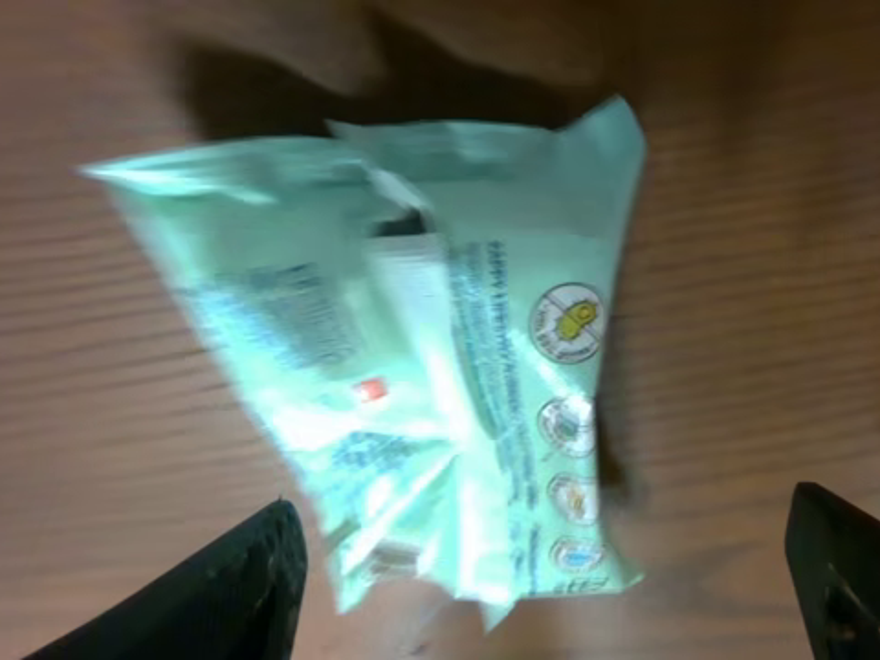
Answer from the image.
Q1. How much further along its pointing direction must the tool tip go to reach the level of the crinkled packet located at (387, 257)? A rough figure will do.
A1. 0.02 metres

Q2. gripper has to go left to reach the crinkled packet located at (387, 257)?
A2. yes

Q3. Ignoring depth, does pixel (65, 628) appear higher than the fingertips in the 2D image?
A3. no

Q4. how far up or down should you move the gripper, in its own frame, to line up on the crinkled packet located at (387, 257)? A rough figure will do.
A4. up 0.04 metres

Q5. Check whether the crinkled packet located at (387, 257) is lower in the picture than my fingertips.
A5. no

